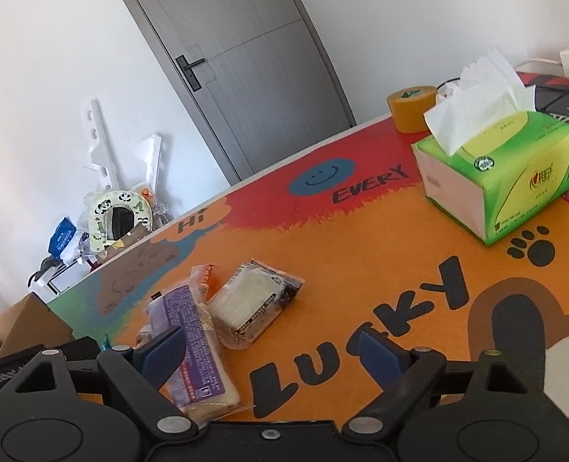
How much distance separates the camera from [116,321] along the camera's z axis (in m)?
0.363

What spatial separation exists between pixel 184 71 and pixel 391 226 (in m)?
1.735

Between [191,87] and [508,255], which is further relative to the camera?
[191,87]

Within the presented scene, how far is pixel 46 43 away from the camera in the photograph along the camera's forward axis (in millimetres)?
1305

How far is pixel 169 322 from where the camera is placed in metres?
0.228

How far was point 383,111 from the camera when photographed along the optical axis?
4.760ft

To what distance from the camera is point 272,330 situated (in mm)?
247

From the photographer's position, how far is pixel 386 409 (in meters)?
0.060

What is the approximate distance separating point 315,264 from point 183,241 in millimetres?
244

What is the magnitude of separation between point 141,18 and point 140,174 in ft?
3.098

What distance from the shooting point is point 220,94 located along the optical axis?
1.724 metres

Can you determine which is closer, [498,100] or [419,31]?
[498,100]

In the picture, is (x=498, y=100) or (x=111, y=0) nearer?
(x=498, y=100)

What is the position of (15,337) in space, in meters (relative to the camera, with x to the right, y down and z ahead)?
(-0.281, 0.106, 0.240)

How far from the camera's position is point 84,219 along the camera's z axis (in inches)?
61.26

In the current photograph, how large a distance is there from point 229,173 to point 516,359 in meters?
1.915

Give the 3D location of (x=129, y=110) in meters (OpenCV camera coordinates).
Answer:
(-0.879, -0.711, 1.643)
